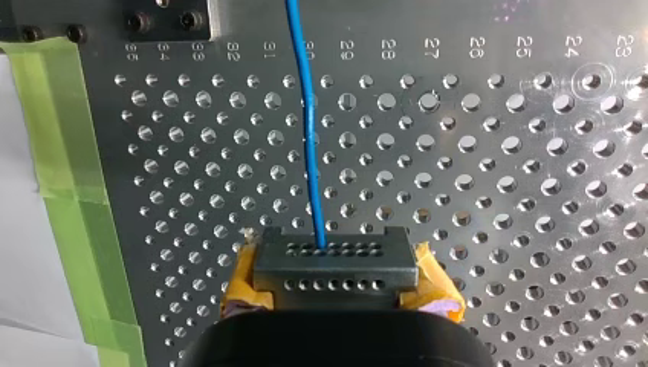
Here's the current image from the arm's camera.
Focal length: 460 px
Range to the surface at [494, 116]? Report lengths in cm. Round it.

22 centimeters

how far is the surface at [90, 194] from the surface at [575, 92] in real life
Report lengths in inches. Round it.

11 inches

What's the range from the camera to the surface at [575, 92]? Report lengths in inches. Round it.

8 inches

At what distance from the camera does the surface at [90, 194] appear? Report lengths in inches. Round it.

12 inches

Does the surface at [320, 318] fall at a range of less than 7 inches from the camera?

Yes

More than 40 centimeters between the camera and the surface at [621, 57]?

No

